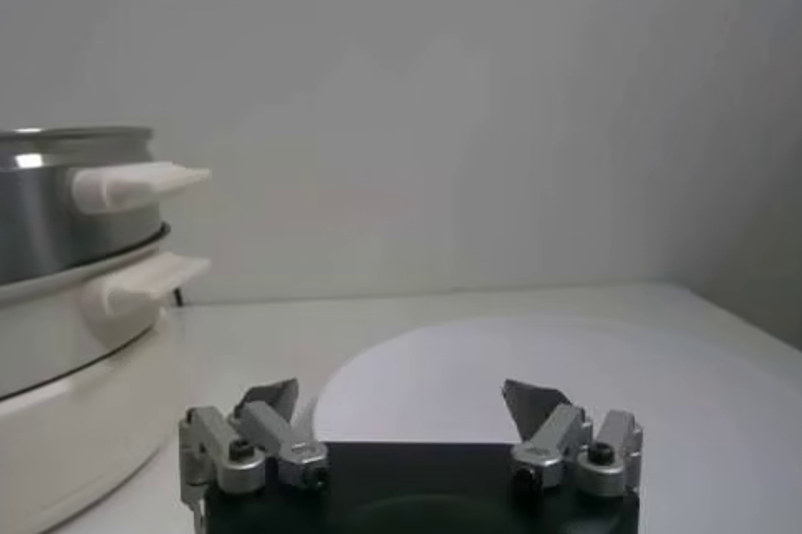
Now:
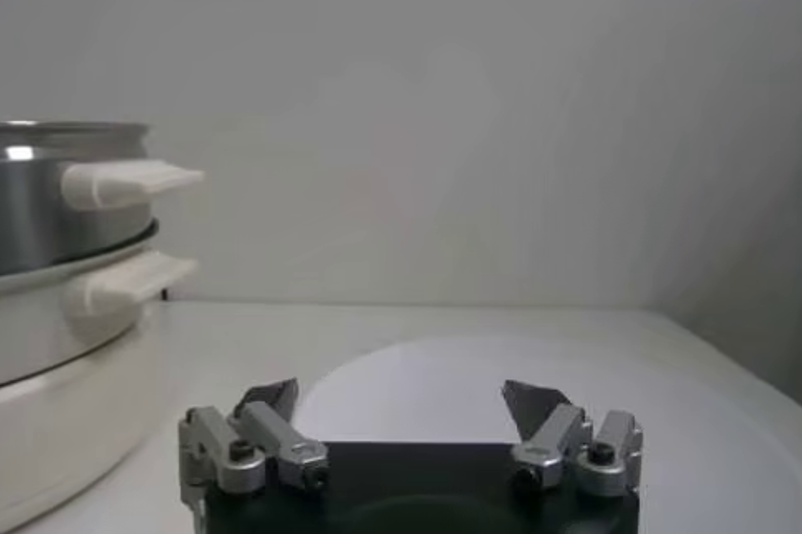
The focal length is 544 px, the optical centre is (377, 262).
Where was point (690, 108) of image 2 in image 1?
[690, 76]
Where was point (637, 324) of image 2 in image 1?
[650, 297]
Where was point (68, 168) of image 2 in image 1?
[78, 173]
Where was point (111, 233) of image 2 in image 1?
[123, 235]
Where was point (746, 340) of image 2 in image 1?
[762, 306]
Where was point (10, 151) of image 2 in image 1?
[20, 160]
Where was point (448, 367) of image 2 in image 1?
[464, 349]
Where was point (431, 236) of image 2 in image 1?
[438, 223]
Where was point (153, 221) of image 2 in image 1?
[163, 224]
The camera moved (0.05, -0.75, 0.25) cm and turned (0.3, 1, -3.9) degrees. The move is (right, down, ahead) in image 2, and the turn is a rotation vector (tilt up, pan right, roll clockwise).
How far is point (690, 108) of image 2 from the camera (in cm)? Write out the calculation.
Same point in image 1: (690, 76)
Lens distortion: small
With the camera's turn undone = (690, 76) rotated by (-0.3, -1, 3.9) degrees = (689, 102)
Parallax in y = 102 - 108 = -6 px, too small to triangulate
Depth by eye ≈ 61.6 cm
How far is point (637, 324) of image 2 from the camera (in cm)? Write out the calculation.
Same point in image 1: (650, 297)
Lens distortion: small
With the camera's turn undone = (650, 297) rotated by (-0.3, -1, 3.9) degrees = (635, 318)
Parallax in y = 318 - 324 = -6 px, too small to triangulate
Depth by eye ≈ 63.5 cm
